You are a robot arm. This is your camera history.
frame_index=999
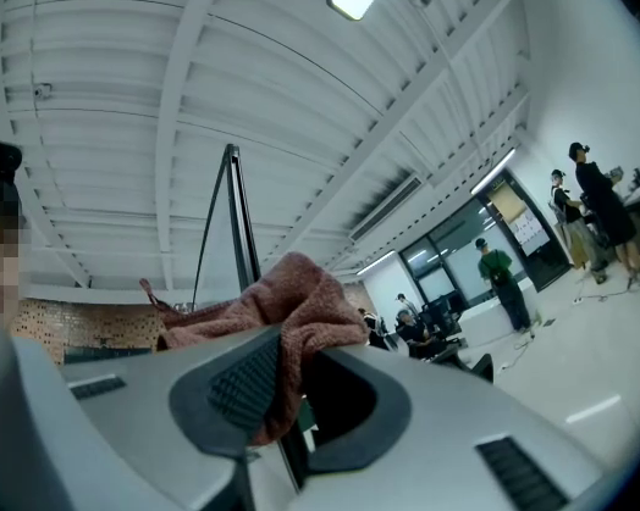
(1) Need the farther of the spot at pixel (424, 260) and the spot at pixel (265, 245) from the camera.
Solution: the spot at pixel (424, 260)
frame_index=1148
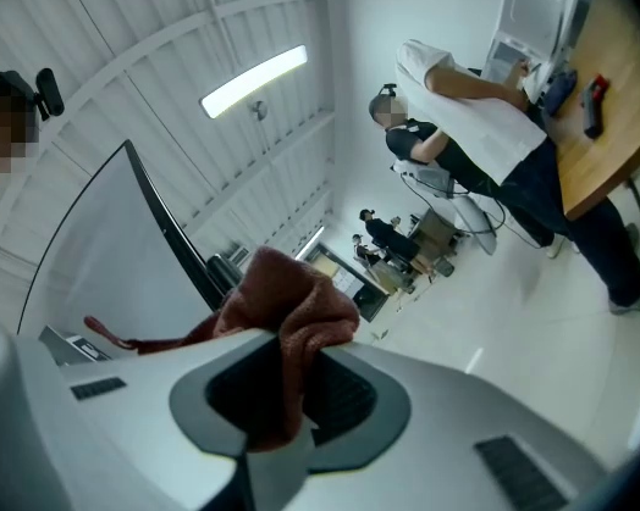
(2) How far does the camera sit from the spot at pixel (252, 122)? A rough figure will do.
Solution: 1.7 m
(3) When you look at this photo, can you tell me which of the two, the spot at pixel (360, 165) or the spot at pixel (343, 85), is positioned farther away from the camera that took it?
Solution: the spot at pixel (360, 165)
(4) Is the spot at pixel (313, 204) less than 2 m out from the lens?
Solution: no
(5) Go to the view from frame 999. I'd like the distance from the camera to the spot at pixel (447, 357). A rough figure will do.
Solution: 0.6 m
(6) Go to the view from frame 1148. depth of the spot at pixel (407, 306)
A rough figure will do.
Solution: 3.1 m
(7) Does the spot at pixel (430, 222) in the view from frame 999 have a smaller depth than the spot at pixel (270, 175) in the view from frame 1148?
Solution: no
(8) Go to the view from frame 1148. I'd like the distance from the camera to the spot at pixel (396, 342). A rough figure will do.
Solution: 2.5 m
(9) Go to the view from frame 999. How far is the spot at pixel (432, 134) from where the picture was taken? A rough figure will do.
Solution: 1.9 m
